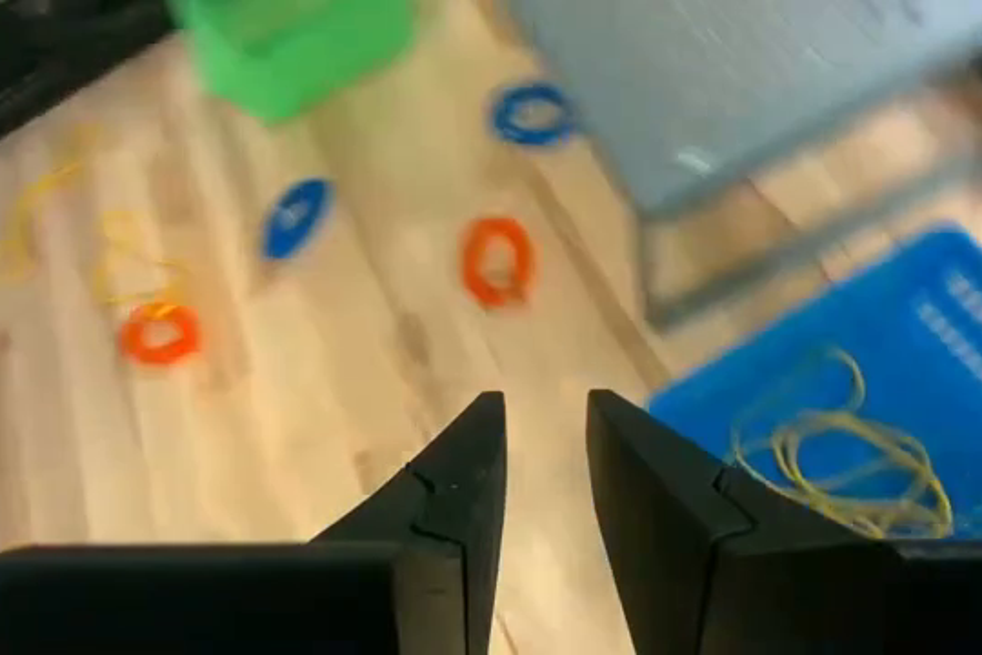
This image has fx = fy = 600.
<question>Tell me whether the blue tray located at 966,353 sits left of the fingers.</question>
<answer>No</answer>
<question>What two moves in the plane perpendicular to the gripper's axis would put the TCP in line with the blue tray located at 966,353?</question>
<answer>7.9 inches right / 2.0 inches down</answer>
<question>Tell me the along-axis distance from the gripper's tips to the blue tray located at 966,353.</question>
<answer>5.8 inches</answer>
